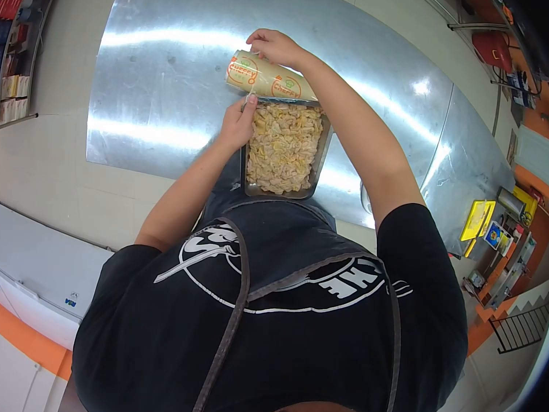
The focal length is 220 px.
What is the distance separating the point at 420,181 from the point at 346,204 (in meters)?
0.335

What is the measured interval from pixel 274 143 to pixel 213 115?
0.615 ft

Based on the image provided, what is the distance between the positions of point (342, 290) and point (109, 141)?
2.278 ft

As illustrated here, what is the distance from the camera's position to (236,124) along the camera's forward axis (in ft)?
1.417

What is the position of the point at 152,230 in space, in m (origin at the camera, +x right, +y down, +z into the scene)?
(-0.236, 0.046, 0.387)

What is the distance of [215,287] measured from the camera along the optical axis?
0.208 m

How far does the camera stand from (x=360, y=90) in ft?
1.864

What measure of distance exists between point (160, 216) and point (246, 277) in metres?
0.268

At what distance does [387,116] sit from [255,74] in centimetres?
43.8

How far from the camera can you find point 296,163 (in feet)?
1.925

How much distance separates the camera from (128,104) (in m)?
0.485

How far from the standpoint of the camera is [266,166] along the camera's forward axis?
585 millimetres

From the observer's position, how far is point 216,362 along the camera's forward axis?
14.6 cm

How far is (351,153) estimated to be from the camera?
38.6 centimetres

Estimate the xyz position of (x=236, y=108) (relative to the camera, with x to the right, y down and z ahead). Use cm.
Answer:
(-7.4, -20.2, 42.7)

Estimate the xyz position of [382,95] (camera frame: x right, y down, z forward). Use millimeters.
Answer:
(354, -343, 582)

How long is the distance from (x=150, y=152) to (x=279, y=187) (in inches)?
15.40

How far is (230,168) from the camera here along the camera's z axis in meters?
0.674
